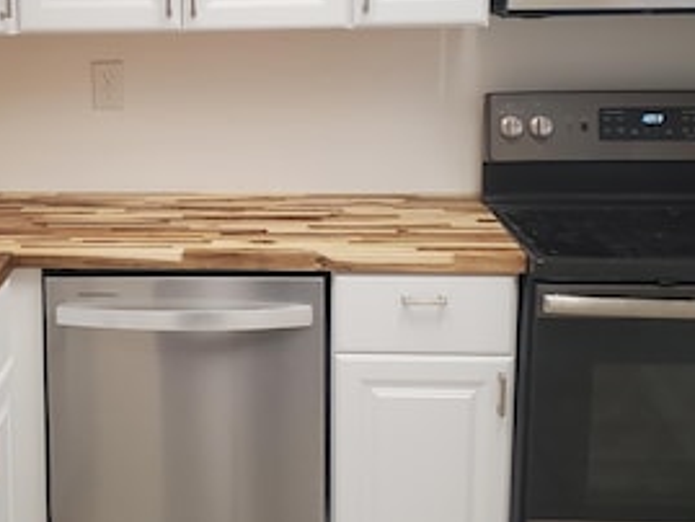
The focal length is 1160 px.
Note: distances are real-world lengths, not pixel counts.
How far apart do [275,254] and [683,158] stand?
109 centimetres

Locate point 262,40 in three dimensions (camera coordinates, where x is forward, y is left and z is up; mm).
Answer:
(2854, 210, 547)

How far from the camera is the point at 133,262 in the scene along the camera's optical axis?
234cm

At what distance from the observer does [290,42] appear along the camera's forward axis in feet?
9.40

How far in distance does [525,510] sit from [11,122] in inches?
59.9

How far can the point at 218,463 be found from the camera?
248cm

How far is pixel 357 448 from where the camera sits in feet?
8.23

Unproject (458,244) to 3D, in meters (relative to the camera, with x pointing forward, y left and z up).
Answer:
(2.52, -0.23, 0.04)

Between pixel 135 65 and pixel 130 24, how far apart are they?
32 centimetres

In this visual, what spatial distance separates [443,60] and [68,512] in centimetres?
139

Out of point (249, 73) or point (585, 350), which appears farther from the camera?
point (249, 73)

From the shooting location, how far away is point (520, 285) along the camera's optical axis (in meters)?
2.44

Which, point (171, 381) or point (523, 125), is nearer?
point (171, 381)

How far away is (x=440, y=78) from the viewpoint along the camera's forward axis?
9.50 feet

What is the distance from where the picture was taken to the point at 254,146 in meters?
2.92

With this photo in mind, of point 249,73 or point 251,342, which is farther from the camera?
point 249,73

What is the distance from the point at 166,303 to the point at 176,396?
205 millimetres

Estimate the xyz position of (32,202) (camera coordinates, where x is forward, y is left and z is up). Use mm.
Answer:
(2795, 775, 141)

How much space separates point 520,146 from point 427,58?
0.31 metres

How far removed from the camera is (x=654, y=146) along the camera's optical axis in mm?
2873

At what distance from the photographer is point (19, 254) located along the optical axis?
2336 millimetres
